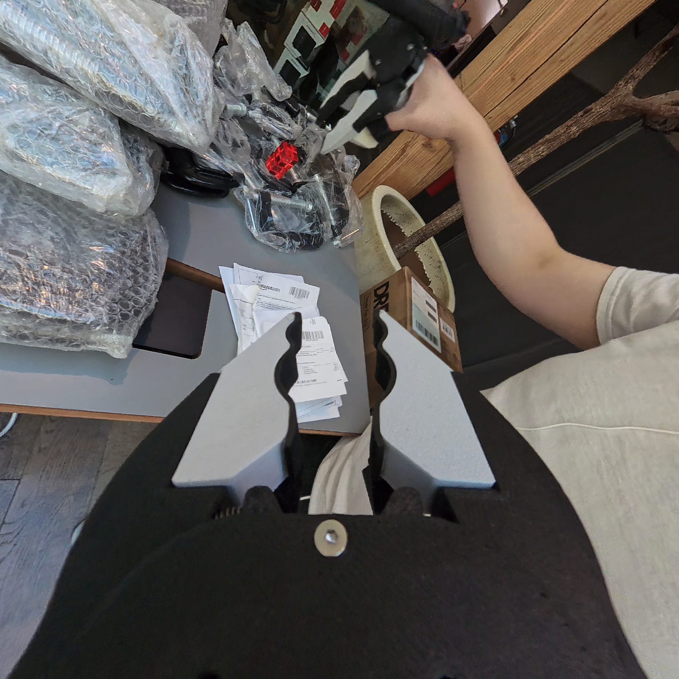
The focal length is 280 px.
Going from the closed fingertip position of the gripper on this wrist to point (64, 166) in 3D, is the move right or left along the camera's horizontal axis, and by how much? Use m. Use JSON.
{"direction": "left", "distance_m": 0.190}

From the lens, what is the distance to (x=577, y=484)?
0.685 ft

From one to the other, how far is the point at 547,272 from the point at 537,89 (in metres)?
0.94

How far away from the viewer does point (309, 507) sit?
387 mm

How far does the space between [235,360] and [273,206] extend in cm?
41.7

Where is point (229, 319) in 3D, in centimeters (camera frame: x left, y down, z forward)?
(13.6, -2.5, 35.4)

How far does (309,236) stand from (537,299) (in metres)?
0.37

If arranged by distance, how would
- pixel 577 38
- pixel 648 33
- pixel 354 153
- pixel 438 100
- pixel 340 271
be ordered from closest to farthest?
1. pixel 438 100
2. pixel 340 271
3. pixel 577 38
4. pixel 354 153
5. pixel 648 33

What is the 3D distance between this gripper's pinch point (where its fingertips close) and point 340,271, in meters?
0.42

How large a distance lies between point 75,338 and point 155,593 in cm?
24.7

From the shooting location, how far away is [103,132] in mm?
210

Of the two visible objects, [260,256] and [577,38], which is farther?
[577,38]

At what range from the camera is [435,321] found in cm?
64.3

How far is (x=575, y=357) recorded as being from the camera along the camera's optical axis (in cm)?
29.4

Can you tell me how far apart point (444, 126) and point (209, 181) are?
0.31 m

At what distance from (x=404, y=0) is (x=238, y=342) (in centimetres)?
37.1

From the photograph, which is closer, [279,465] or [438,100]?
[279,465]

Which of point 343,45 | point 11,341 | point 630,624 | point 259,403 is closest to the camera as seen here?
point 259,403

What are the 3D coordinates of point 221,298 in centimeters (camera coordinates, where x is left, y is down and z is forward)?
(14.7, -5.1, 35.6)

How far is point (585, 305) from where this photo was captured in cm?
36.8

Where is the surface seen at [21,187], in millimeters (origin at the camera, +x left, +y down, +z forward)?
(235, -113, 211)

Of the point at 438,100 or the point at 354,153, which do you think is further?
the point at 354,153

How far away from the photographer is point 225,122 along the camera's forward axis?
0.39m

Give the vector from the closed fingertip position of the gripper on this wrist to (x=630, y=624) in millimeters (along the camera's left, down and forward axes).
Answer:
(-162, 172, 5)

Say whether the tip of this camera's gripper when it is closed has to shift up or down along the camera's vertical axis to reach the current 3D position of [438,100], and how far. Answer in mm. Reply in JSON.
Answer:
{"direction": "up", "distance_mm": 277}

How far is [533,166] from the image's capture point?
200.7 cm

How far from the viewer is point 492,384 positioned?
1.80 m
